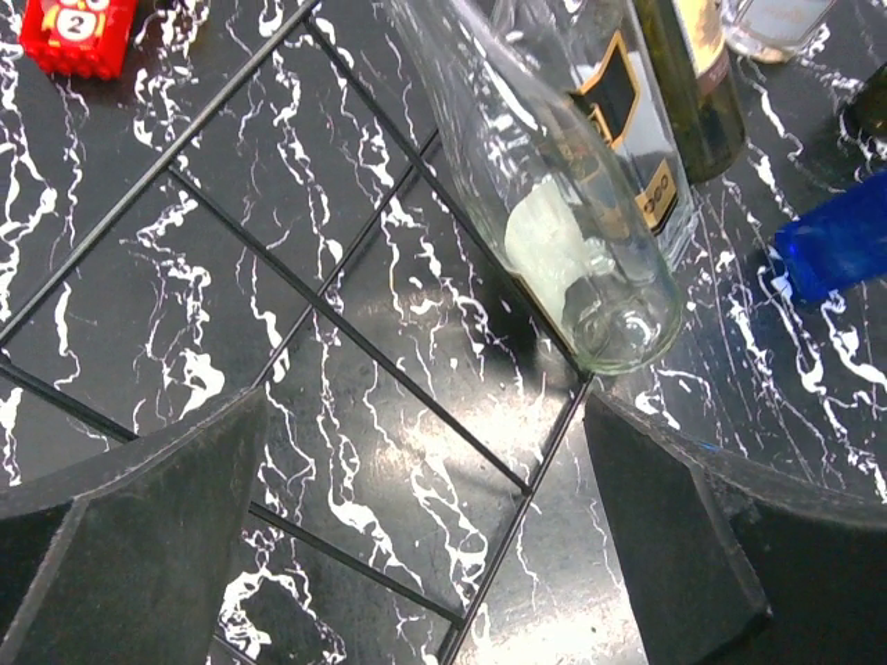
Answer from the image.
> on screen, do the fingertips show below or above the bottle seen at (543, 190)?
Below
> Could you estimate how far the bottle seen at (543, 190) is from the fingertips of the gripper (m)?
Around 0.165 meters
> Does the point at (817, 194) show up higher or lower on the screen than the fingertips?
Higher
